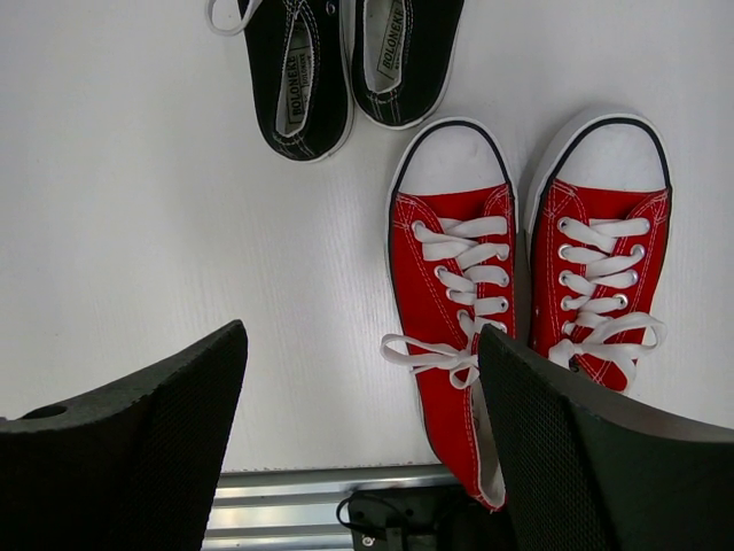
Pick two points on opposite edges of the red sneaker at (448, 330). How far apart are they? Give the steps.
True size ~ 22.9 cm
Edge pixels: (442, 462), (458, 119)
Size in the image = sqrt((458 - 442)**2 + (462 - 119)**2) = 343 px
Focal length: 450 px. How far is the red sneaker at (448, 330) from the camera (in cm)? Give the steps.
Depth = focal length * true size / size in the image = 450 * 22.9 / 343 = 30.0 cm
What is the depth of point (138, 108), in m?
0.331
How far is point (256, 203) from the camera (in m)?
0.335
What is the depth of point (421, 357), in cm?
28.3
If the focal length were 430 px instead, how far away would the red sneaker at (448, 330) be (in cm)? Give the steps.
Depth = focal length * true size / size in the image = 430 * 22.9 / 343 = 28.7 cm
